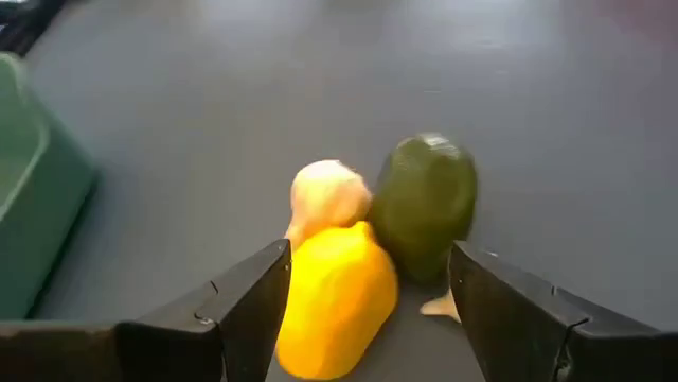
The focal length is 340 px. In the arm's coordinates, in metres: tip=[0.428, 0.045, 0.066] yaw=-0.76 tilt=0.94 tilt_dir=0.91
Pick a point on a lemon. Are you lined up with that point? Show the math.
Lemon: at (331, 297)
Where the gripper would land if it went straight down: (379, 292)
Error right in the picture ~ -0.018 m
Error up in the picture ~ -0.004 m
Picture right, in the arm's axes = (cos(yaw), sin(yaw)) = (cos(-0.76), sin(-0.76)) = (0.725, -0.689)
Picture up, in the arm's axes = (-sin(yaw), cos(yaw)) = (0.689, 0.725)
Move = error right * picture right + error up * picture up = -0.018 * (0.725, -0.689) + (-0.004) * (0.689, 0.725) = (-0.016, 0.010) m
New position = tip + move = (0.428, 0.045) + (-0.016, 0.010) = (0.412, 0.055) m
Length of the move = sqrt((-0.016)**2 + 0.010**2) = 0.019 m
Lined up (within 0.02 m)? 0.019 < 0.02, so yes
